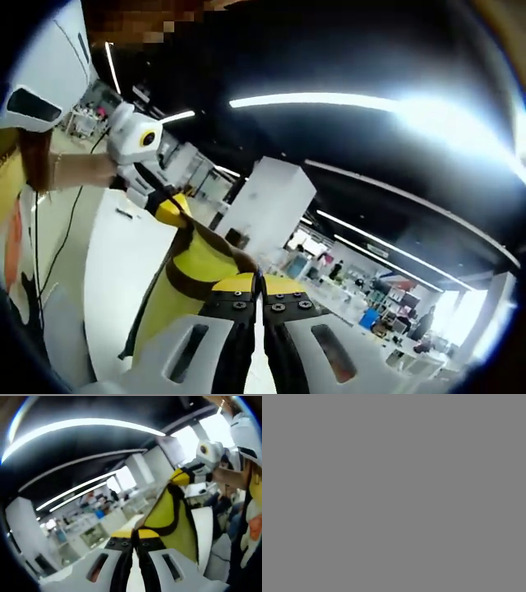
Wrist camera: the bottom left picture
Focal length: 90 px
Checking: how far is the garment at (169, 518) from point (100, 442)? ~3.16 metres
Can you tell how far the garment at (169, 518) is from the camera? ~0.16 metres
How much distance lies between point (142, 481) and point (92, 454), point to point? ~3.05 metres
